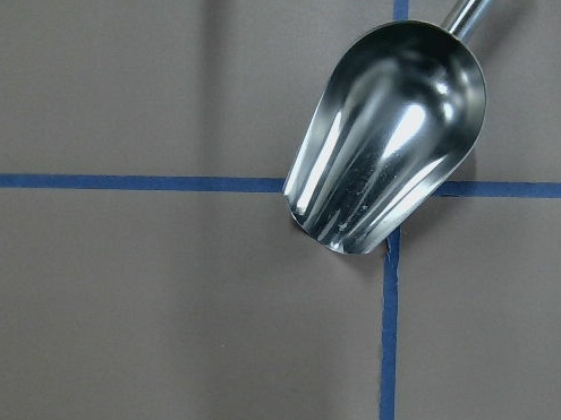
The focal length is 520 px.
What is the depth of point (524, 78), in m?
0.35
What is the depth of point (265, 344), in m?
0.36
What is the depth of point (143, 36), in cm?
37.2
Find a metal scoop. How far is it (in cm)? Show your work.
Position in the image: (397, 120)
Edges: (332, 75), (473, 145)
Apparent size = √((473 - 332)² + (145 - 75)²) = 157 px
Physical size ≈ 9.6 cm
Depth = focal length · physical size / apparent size = 520 · 9.6 / 157 = 31.8 cm
